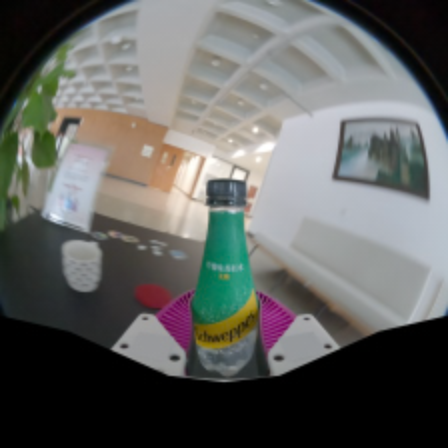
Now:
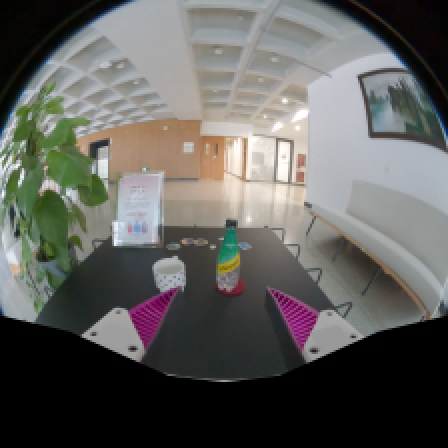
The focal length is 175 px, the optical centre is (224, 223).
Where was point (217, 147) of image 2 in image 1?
[174, 158]
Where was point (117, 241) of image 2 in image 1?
[45, 211]
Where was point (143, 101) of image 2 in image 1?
[125, 90]
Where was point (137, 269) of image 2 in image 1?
[53, 247]
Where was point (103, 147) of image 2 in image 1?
[73, 124]
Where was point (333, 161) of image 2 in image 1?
[285, 196]
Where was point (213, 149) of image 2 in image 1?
[169, 159]
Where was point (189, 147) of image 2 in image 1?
[148, 150]
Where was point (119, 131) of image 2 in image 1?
[92, 113]
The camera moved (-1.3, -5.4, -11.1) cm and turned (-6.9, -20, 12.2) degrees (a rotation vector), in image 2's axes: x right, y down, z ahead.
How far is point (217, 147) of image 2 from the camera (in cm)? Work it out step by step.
Same point in image 1: (174, 158)
Lens distortion: too large to triangulate
Estimated depth ≈ 692.8 cm
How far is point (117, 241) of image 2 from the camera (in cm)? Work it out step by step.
Same point in image 1: (45, 211)
Lens distortion: too large to triangulate
Estimated depth ≈ 69.3 cm
